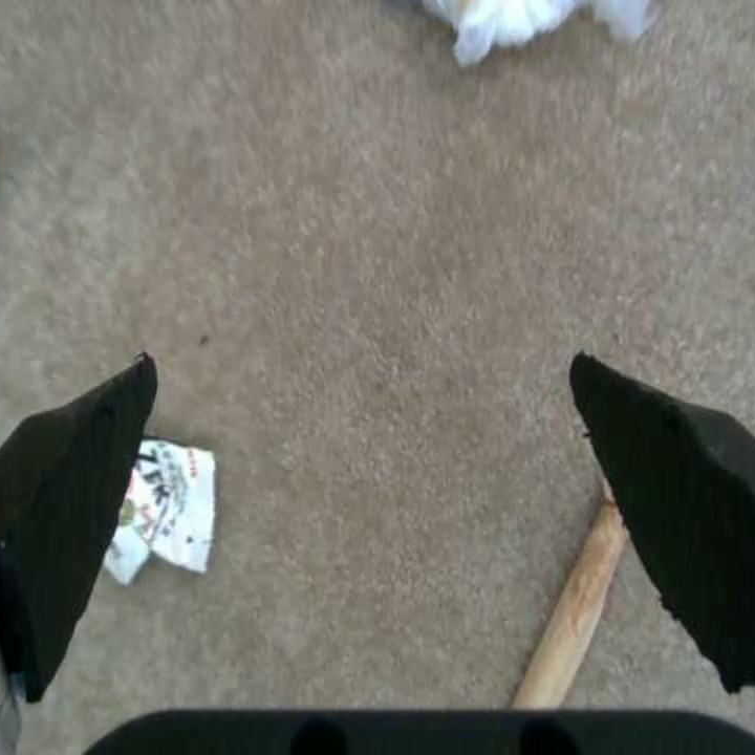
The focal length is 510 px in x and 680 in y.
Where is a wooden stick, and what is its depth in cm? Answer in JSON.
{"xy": [570, 630], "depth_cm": 24.6}
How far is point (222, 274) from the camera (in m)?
0.287
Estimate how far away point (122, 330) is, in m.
0.291
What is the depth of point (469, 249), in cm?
27.2
